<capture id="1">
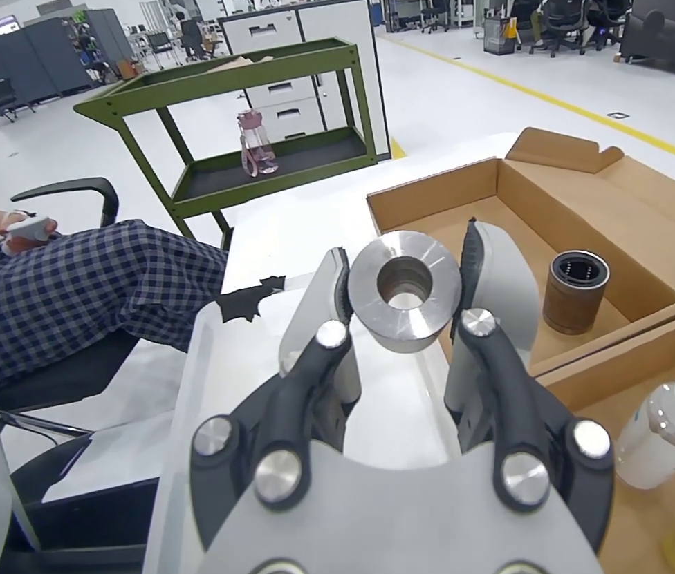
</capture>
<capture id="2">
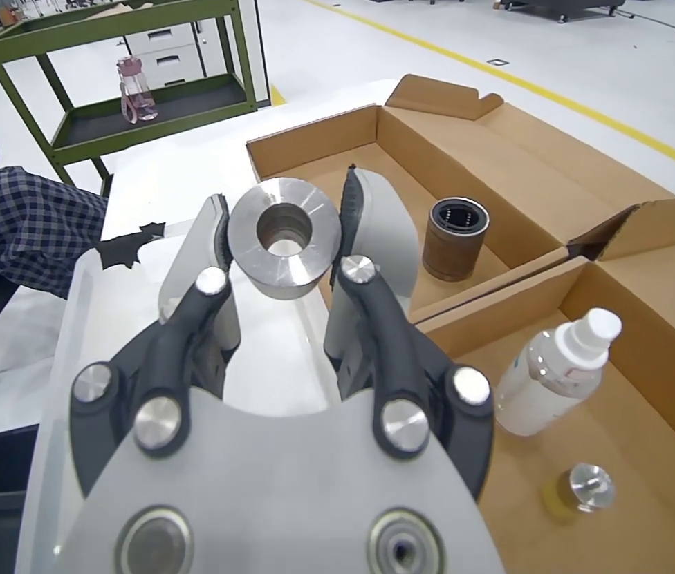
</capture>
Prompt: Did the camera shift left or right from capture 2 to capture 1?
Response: Left.

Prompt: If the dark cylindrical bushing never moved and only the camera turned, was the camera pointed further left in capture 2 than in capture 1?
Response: No.

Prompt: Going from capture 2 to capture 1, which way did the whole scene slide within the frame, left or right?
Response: Right.

